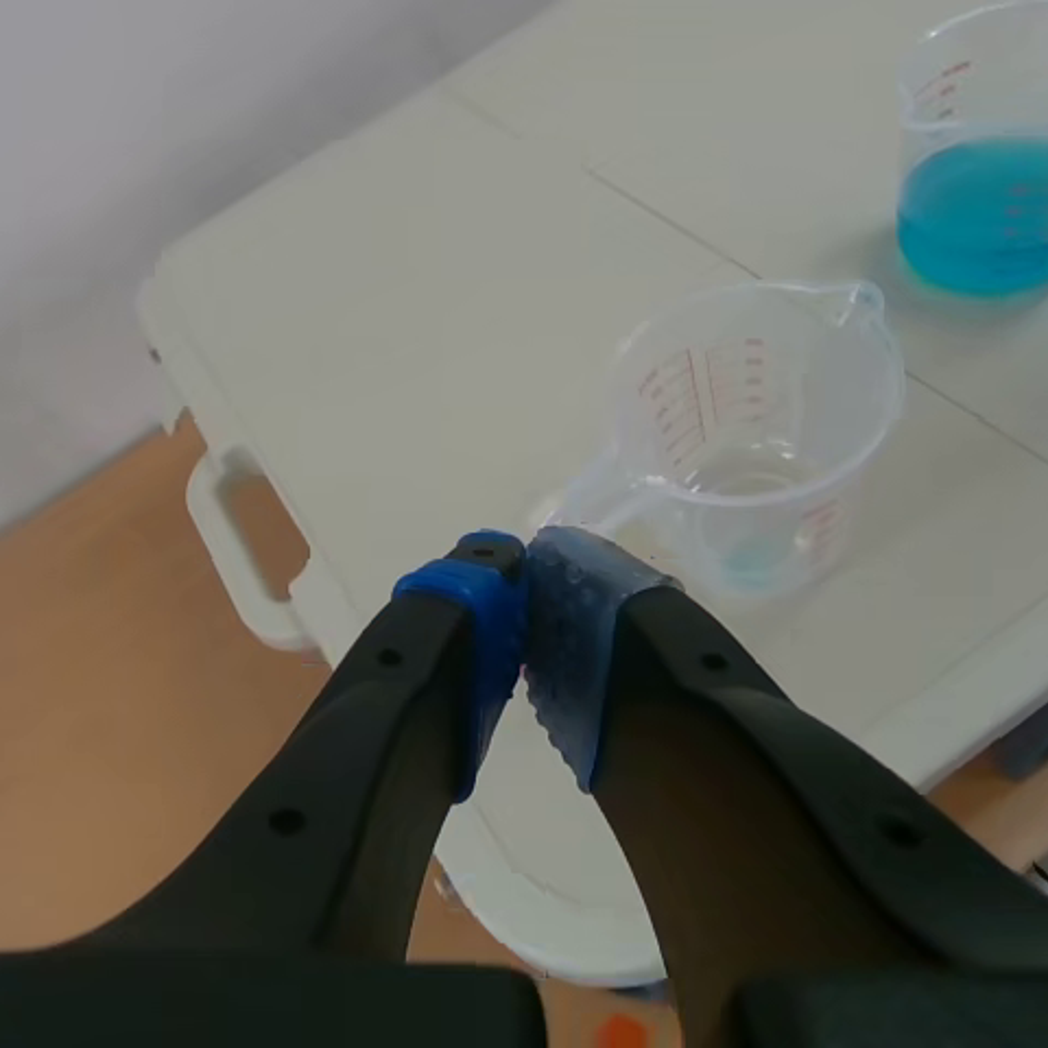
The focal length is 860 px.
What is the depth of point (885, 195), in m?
0.422
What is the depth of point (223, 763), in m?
0.605
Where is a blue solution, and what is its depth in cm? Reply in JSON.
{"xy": [996, 212], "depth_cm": 33.2}
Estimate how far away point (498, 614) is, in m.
0.113
